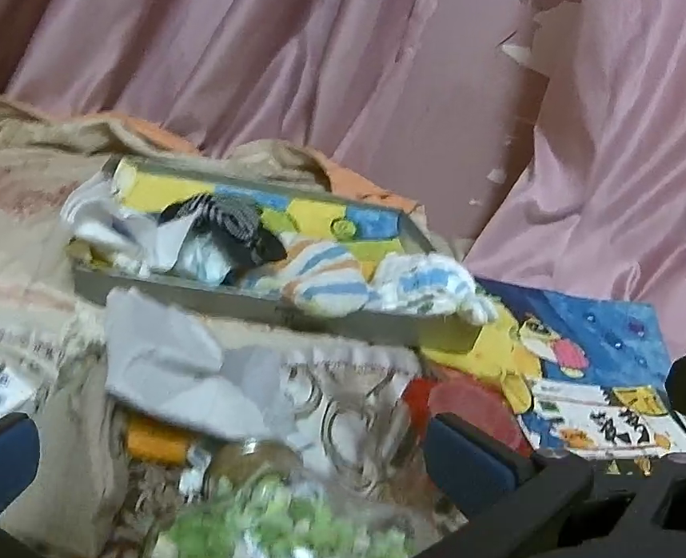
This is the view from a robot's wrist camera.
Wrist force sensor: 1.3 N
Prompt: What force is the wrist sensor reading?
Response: 1.3 N

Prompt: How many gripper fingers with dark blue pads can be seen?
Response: Two fingers

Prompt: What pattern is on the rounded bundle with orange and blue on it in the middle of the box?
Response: It has orange and blue stripes on a pale background.

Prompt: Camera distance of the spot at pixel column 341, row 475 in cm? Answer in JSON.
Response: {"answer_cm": 37.6}

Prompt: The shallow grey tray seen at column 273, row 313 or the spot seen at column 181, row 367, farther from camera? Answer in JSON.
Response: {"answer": "shallow grey tray"}

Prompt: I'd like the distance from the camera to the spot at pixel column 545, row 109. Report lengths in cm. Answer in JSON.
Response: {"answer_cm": 76.7}

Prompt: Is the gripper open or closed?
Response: The gripper is open, with its two fingers spread wide apart.

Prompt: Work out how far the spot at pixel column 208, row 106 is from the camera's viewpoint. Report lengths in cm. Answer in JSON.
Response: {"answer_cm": 71.6}

